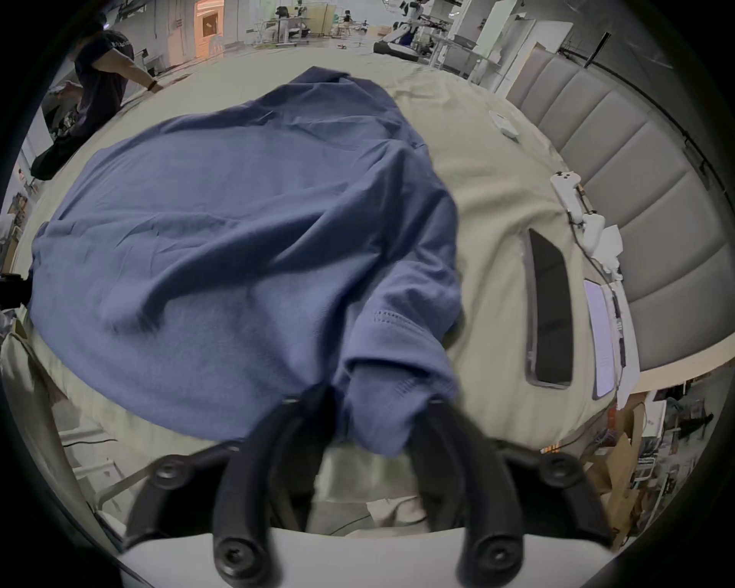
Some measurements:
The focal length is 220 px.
### quick q: the point at column 355, row 150 farther from cam than the point at column 236, row 214? (yes/no)
yes

### If you measured straight from the point at column 355, row 150 to the point at column 236, row 214 with a ruler, what would you get?
11.8cm

### Which is more close to camera, the point at column 502, row 430 or the point at column 302, row 106?
the point at column 502, row 430

### Which sits in front relative to the camera, the point at column 312, row 371 or the point at column 319, row 195?
the point at column 312, row 371

